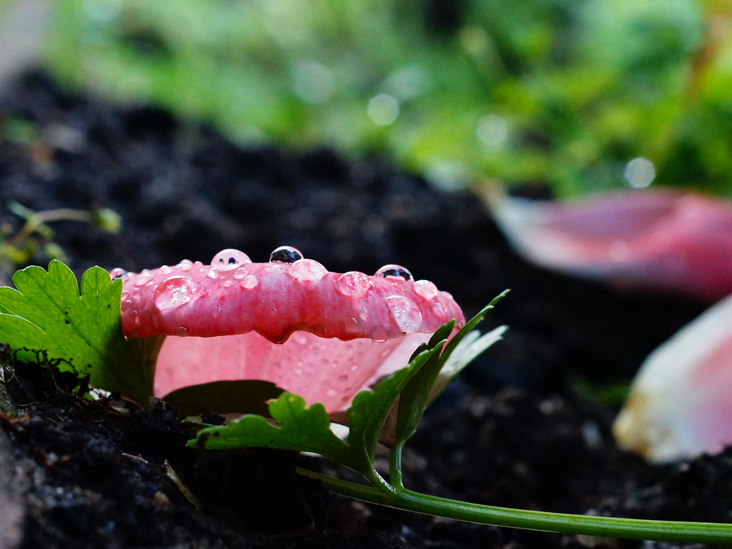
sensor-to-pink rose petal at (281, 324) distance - 0.113 m
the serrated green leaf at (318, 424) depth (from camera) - 0.117 m
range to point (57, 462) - 0.117 m
